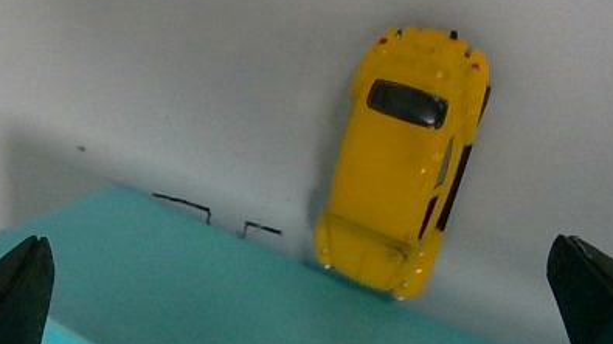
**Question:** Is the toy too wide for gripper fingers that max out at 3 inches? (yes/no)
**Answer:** No.

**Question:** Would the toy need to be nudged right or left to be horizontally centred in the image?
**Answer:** Left.

